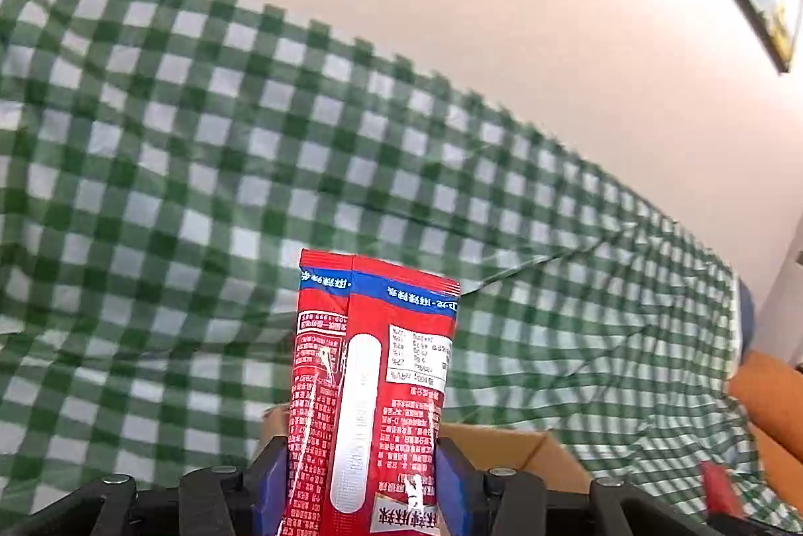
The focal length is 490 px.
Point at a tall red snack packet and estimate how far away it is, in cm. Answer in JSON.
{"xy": [379, 535], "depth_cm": 13.7}
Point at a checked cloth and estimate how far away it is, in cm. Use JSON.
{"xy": [147, 145], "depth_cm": 44.1}
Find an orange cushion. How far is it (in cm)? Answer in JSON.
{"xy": [776, 462], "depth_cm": 87.9}
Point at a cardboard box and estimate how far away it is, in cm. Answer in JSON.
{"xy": [537, 454], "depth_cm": 45.7}
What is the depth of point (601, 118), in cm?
84.8
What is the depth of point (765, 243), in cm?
135.7
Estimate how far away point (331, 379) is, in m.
0.153
